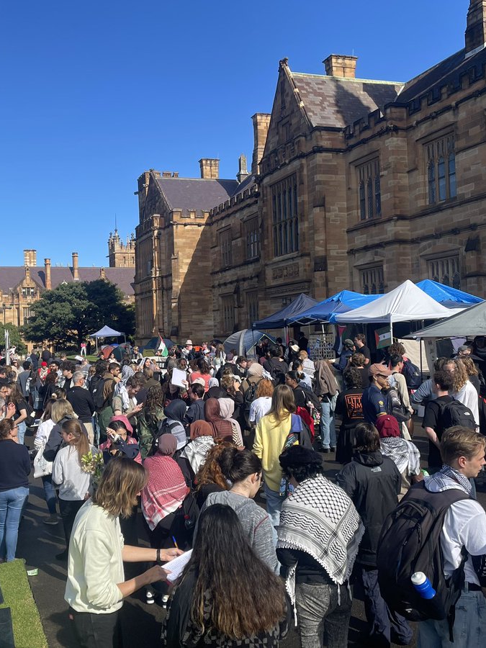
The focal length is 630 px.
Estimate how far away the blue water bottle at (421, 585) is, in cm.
346.9
